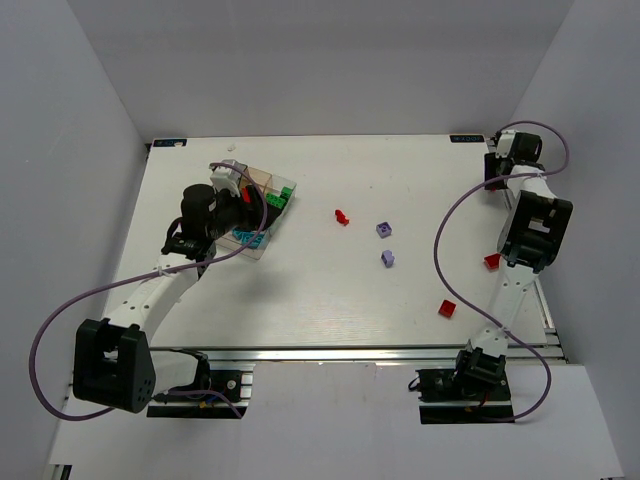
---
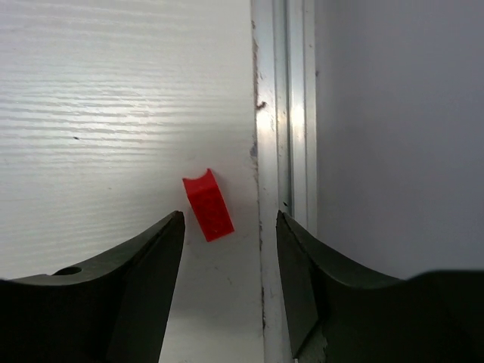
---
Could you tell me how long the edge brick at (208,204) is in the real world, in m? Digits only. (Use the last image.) 0.04
